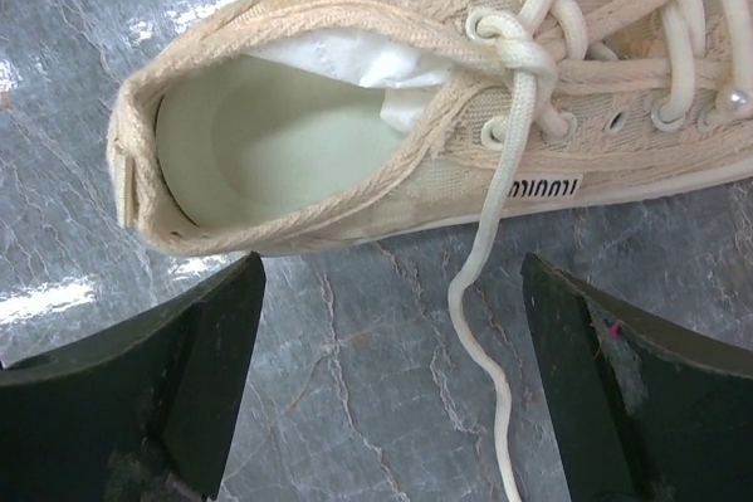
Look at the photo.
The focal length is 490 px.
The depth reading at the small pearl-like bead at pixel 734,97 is 12 cm.
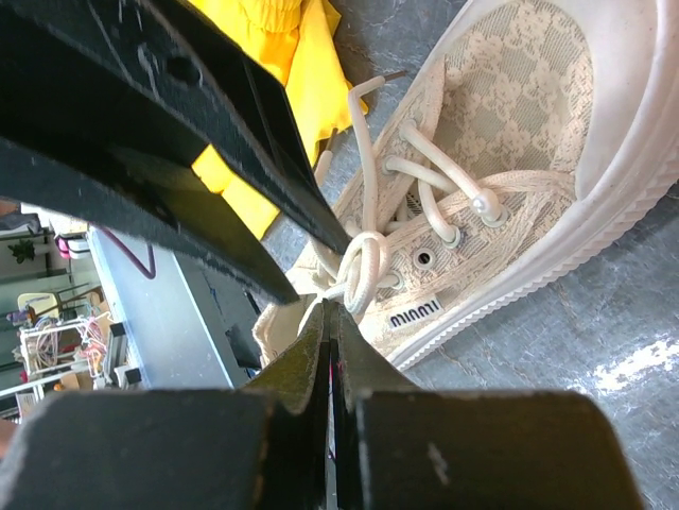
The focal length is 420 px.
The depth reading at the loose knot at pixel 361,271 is 15 cm.
